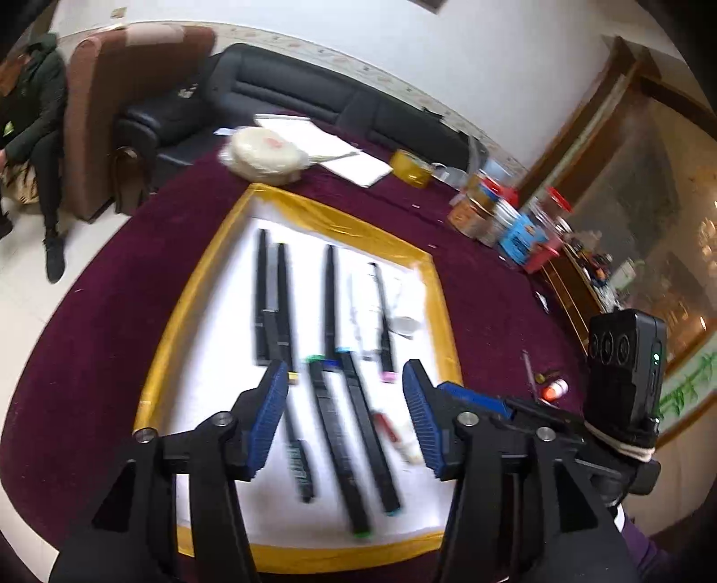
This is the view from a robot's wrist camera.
The depth of the green-tipped marker @ 339,449 is 18 centimetres.
Between the round white pack @ 265,155 and the maroon table @ 484,305, the lens is nearest to the round white pack.
From where the picture was taken, the spot at pixel 373,222 is about 41 centimetres away.
In the real scene, the teal-tipped marker @ 368,431 and the pink-tipped marker @ 386,323 are separated by 11 centimetres, point to point.
Between the teal-tipped marker @ 368,431 and the small red-and-white bottle @ 554,389, the one lying at greater depth is the small red-and-white bottle.
From where the picture was taken, the pink-tipped marker @ 386,323 is about 27 centimetres away.
In camera coordinates, the spot at pixel 463,127 has a depth of 144 centimetres.
